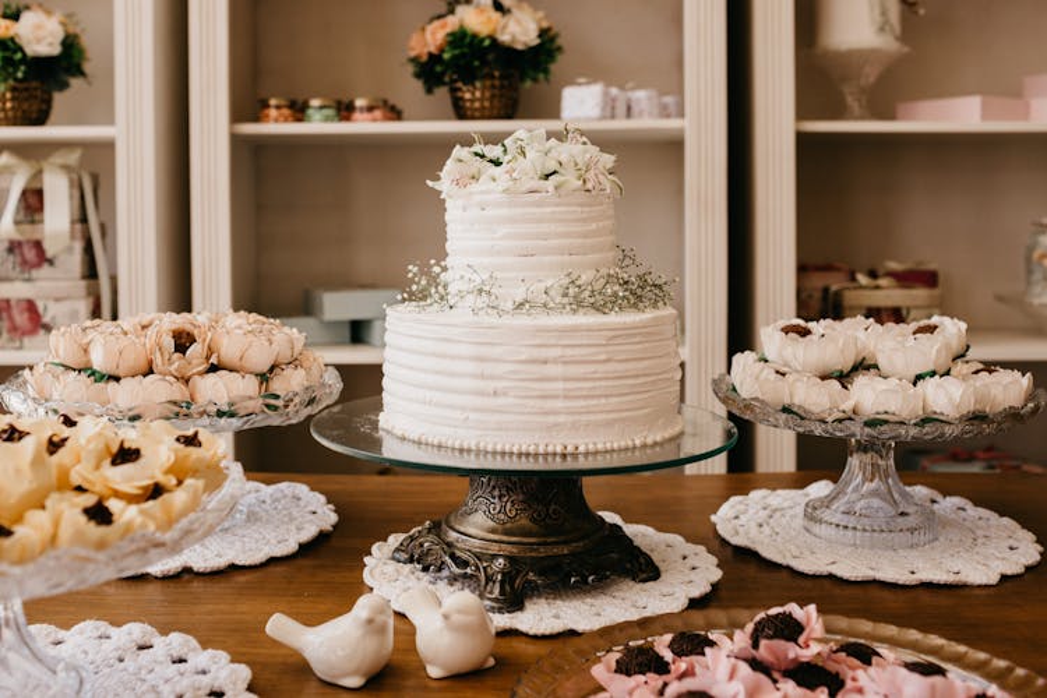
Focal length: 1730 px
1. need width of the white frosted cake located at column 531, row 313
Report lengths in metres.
0.24m
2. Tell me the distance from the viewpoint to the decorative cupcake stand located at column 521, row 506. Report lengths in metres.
1.44m
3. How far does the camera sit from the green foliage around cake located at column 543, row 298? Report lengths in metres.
1.46m
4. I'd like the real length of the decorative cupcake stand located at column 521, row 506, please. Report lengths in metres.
0.34m
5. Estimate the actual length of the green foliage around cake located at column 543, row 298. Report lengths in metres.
0.23m
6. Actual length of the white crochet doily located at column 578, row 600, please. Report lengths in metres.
0.28m
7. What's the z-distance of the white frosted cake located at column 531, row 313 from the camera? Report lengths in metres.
1.45m
